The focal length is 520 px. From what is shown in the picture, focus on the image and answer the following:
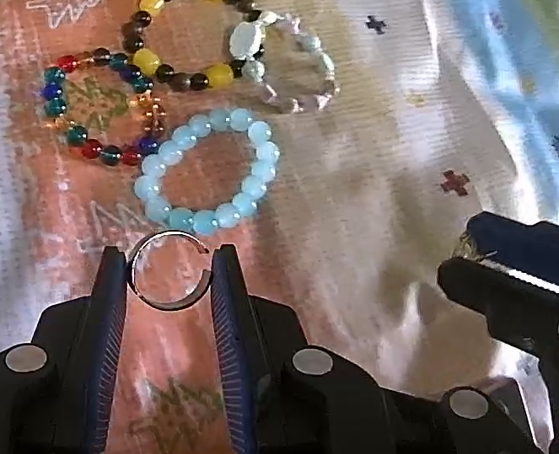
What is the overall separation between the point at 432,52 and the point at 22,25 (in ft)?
0.87

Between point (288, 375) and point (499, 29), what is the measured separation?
0.40 meters

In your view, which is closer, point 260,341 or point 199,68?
point 260,341

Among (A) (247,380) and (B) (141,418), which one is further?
(B) (141,418)

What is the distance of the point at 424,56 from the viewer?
0.33 meters

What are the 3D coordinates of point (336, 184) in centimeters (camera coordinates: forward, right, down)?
(27.5, 3.1, -2.2)

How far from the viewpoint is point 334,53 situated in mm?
303

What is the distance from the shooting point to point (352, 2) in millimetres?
323

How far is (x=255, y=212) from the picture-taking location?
252 mm

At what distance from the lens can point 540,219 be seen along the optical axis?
32.0 centimetres

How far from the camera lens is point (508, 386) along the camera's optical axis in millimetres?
191

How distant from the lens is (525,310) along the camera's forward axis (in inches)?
5.49

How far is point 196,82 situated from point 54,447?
0.731 ft

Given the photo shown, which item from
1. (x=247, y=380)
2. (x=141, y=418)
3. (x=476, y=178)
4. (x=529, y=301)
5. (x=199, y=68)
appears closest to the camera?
(x=247, y=380)

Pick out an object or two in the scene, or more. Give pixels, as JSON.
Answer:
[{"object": "thin open silver ring", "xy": [169, 280]}]

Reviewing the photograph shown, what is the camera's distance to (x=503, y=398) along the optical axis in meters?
0.19

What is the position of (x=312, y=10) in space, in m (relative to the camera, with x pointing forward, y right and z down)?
(0.308, 0.025, -0.135)

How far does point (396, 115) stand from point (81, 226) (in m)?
0.19
